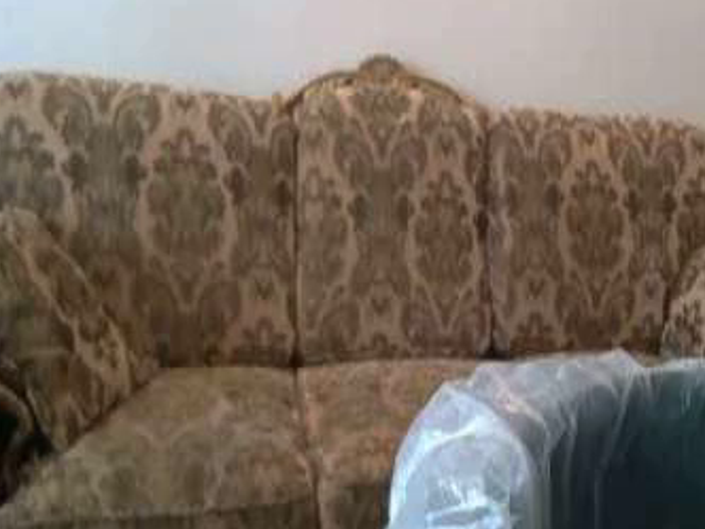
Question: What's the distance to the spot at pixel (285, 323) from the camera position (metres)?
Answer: 1.80

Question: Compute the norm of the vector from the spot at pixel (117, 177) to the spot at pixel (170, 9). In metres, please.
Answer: 0.47

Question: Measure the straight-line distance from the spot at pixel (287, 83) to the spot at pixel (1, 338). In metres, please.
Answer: 1.03

